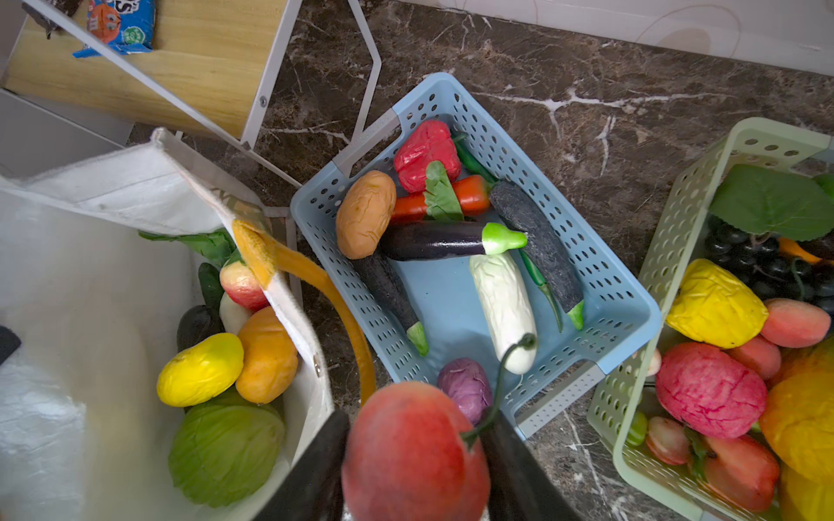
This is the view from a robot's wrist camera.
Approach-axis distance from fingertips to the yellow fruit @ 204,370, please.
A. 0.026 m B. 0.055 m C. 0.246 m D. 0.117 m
D
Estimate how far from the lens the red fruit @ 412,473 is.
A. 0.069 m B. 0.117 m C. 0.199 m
A
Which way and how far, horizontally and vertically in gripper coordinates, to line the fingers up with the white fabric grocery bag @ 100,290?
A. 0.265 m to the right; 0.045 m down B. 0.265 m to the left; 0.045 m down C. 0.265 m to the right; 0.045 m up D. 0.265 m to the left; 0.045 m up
B
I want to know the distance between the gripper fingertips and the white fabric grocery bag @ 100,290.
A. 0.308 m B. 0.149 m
A
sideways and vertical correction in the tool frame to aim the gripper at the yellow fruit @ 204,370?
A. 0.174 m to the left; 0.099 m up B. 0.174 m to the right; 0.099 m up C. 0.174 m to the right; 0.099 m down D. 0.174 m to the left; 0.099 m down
D
